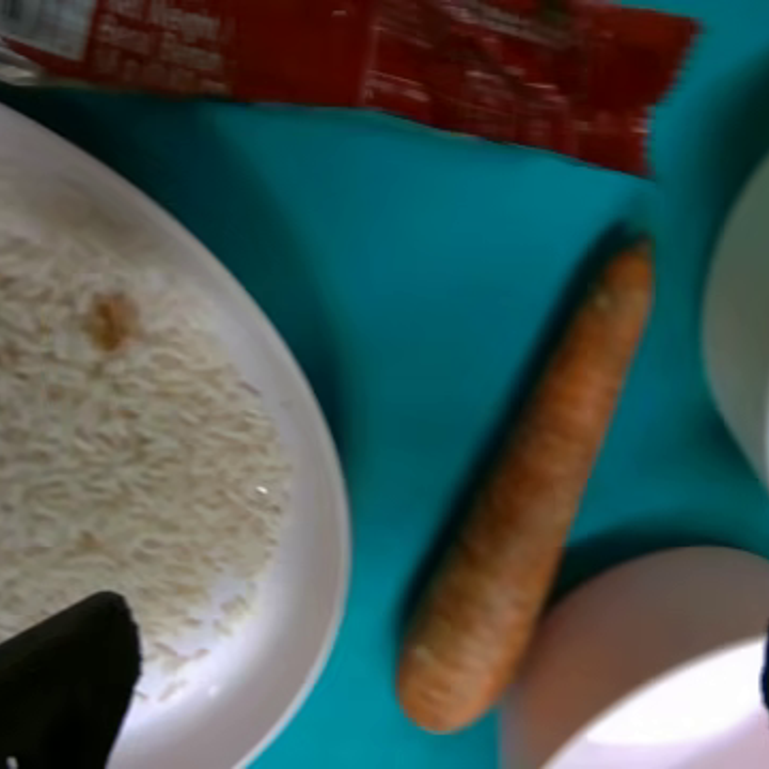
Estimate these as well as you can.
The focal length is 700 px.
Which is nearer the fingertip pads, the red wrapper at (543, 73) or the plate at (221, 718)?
the red wrapper

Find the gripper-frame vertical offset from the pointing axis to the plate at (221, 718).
0.075 m down

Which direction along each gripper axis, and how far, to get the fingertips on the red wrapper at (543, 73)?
0.014 m right, 0.069 m up, 0.044 m forward

